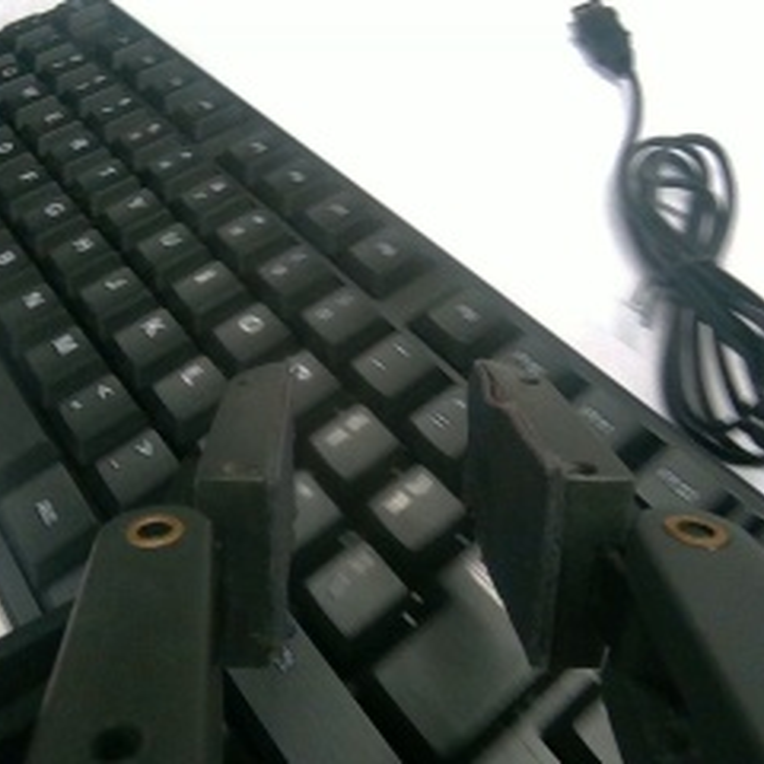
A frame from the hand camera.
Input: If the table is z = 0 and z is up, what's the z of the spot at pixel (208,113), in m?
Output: 0.022 meters
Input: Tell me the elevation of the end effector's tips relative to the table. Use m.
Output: 0.049 meters
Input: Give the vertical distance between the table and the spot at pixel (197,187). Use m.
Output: 0.023 meters
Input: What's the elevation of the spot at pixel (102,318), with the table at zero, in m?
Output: 0.021 meters
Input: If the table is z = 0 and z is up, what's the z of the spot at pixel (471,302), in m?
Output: 0.024 meters
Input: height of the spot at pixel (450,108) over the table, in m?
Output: 0.000 meters
